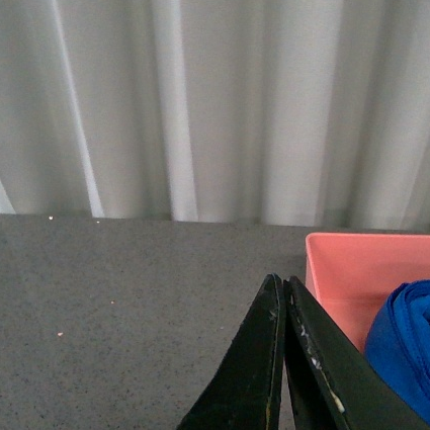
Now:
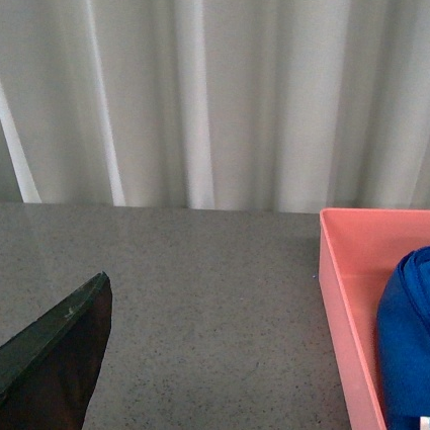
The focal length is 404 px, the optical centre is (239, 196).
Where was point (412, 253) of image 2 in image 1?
[403, 287]
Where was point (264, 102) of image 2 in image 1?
[250, 110]
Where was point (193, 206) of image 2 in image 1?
[176, 218]
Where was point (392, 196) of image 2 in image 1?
[384, 208]
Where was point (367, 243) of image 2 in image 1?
[356, 267]
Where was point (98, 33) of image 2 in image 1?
[66, 38]
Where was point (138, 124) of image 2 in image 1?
[114, 133]
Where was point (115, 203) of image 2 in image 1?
[94, 214]
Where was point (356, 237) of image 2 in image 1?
[345, 261]
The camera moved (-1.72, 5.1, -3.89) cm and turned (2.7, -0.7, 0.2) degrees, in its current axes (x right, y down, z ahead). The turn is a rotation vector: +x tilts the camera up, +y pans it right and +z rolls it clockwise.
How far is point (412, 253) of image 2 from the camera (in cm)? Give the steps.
Match in image 1: (403, 287)
Lens distortion: small
Without the rotation = (403, 287) rotated by (-2.7, 0.7, -0.2) degrees = (411, 307)
Shift in y = 307 − 253 = 54 px
Pixels from centre = 307 − 196 = 111 px
Depth = (focal length × move down − pixels from centre × move ahead) ÷ shift = (404 × 5.1 − 111 × (-3.89)) ÷ 54 = (2060.4 − (-431.79)) ÷ 54 = 2492.19 ÷ 54 = 46.2 cm
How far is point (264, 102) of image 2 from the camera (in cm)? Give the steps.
Match in image 1: (250, 110)
Lens distortion: small
Without the rotation = (250, 110) rotated by (-2.7, 0.7, -0.2) degrees = (255, 130)
Shift in y = 130 − 102 = 28 px
Pixels from centre = 130 − 196 = -66 px
Depth = (focal length × move down − pixels from centre × move ahead) ÷ shift = (404 × 5.1 − (-66) × (-3.89)) ÷ 28 = (2060.4 − 256.74) ÷ 28 = 1803.66 ÷ 28 = 64.4 cm
